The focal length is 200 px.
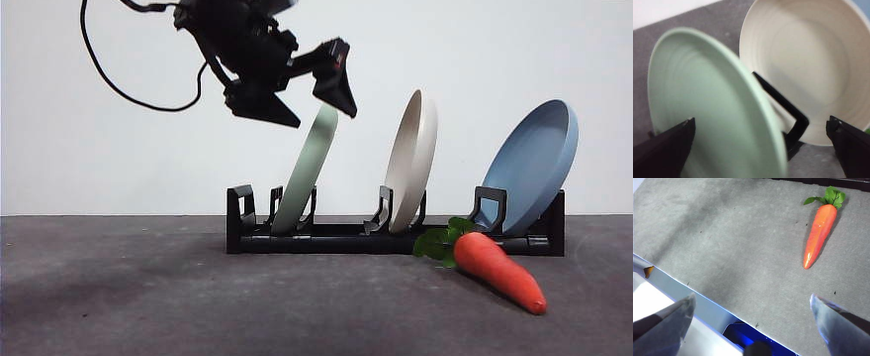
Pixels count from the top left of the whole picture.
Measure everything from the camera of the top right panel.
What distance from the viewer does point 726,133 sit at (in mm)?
121

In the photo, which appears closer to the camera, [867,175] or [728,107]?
[867,175]

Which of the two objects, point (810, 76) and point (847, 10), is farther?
point (810, 76)

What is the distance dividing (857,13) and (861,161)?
160mm

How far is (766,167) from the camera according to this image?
16.2 cm

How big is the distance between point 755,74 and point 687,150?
22.2 centimetres

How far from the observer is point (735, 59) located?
163 mm

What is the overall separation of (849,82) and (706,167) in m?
0.178

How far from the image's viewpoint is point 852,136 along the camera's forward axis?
3.37 inches

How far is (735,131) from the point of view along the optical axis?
18.8 centimetres

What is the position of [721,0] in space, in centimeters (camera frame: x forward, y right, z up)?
(56.7, -8.6, 25.5)

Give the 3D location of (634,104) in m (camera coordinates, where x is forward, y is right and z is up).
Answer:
(0.349, -0.198, -0.026)

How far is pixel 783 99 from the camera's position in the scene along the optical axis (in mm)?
274

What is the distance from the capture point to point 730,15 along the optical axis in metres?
0.531

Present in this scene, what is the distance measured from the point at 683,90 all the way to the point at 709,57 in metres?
0.065

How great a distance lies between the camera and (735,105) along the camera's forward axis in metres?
0.183

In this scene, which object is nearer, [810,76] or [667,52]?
[667,52]
